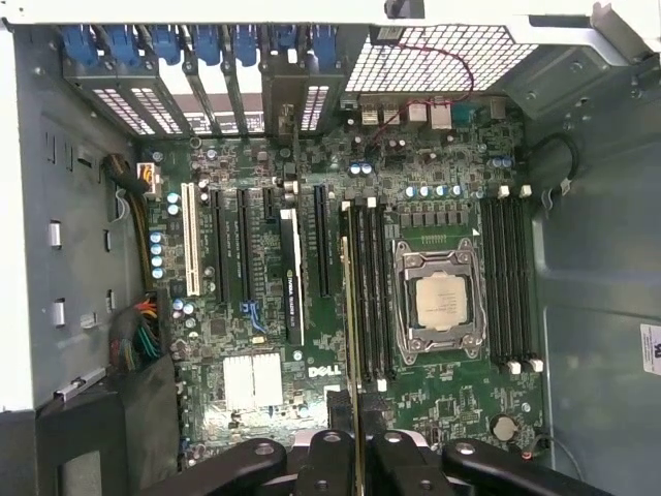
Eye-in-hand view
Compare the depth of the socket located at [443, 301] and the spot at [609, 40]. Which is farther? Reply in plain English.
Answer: Ranking the socket located at [443, 301] and the spot at [609, 40] by depth, the farther comes out as the socket located at [443, 301].
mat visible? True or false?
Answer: False.
